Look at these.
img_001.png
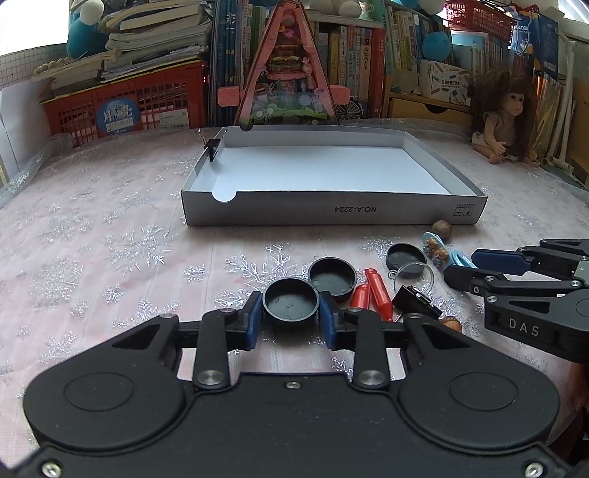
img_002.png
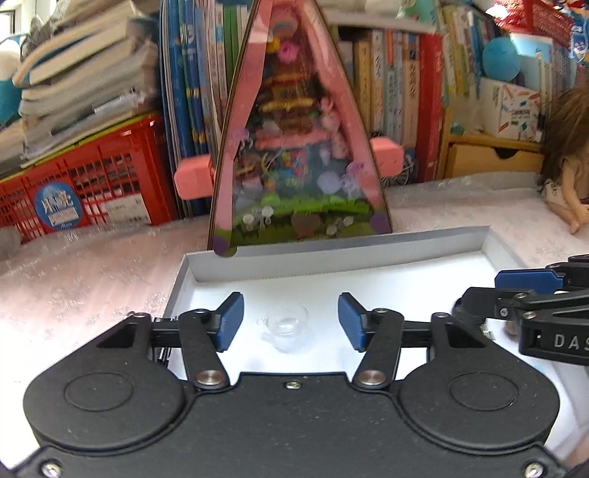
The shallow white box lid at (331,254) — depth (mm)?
The distance from the camera to the shallow white box lid at (331,254) is 234mm.

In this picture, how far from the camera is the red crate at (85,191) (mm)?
The range from the camera to the red crate at (85,191) is 284mm.

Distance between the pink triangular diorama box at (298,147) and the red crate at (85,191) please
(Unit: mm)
As the crow flies, the pink triangular diorama box at (298,147) to the red crate at (85,191) is 286mm.

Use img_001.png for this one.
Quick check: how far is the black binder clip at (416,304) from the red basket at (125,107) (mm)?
A string stretched from the black binder clip at (416,304) to the red basket at (125,107) would measure 578mm.

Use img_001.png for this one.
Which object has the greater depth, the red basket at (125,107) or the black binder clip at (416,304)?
Of the red basket at (125,107) and the black binder clip at (416,304), the one sitting further away is the red basket.

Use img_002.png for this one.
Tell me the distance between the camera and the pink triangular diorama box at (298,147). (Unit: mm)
From where the picture was taken, the pink triangular diorama box at (298,147) is about 228mm away.

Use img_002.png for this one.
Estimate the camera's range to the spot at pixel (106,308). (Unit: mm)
The image puts the spot at pixel (106,308) at a depth of 212mm.

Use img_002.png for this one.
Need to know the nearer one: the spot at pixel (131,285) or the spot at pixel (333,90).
Between the spot at pixel (131,285) and the spot at pixel (333,90), the one closer to the camera is the spot at pixel (333,90).

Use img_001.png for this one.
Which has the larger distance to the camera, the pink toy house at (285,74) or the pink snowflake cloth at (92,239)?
Of the pair the pink toy house at (285,74) and the pink snowflake cloth at (92,239), the one farther out is the pink toy house.

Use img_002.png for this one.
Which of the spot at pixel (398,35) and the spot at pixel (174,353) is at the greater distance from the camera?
Measured from the camera, the farther of the spot at pixel (398,35) and the spot at pixel (174,353) is the spot at pixel (398,35).

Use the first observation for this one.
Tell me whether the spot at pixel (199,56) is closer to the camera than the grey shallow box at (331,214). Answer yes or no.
No

